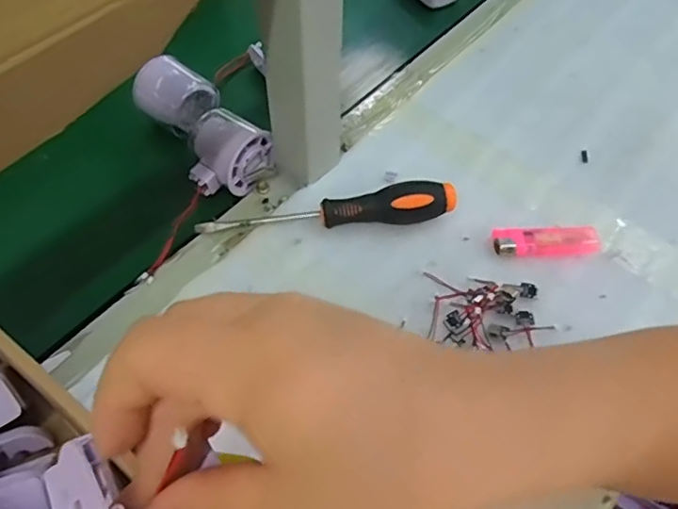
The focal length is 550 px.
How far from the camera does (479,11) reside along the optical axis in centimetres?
62.3

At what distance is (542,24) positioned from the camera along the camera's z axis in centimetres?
57.8

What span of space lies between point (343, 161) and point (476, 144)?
121 millimetres

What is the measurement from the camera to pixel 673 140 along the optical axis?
49.4 centimetres

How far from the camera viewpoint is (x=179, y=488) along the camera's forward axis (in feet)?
0.567

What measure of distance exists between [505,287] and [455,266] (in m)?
0.040

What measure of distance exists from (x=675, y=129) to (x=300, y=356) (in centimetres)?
49.6

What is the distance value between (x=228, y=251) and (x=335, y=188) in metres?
0.102

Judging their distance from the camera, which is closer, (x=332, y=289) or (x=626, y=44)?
(x=332, y=289)

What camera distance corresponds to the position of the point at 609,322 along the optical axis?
0.396 metres

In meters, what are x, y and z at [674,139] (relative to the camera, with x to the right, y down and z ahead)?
(0.302, -0.104, 0.497)

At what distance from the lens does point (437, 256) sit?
42.6 cm

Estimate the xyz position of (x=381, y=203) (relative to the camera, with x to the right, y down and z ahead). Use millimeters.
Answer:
(33, -39, 423)

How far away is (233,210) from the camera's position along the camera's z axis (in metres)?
0.457

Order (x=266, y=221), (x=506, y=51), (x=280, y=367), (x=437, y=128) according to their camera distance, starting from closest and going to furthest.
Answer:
(x=280, y=367) < (x=266, y=221) < (x=437, y=128) < (x=506, y=51)

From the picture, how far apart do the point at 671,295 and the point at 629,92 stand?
0.223 metres

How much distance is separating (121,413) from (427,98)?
17.27 inches

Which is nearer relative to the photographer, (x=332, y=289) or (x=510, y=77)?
(x=332, y=289)

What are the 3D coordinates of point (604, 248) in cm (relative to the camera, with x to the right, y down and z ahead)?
(20.5, -0.5, 42.7)

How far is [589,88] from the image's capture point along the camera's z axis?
1.727 feet

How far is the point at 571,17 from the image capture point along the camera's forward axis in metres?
0.583

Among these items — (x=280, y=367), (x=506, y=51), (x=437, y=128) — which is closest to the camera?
(x=280, y=367)

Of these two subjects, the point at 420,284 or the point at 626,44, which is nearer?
the point at 420,284
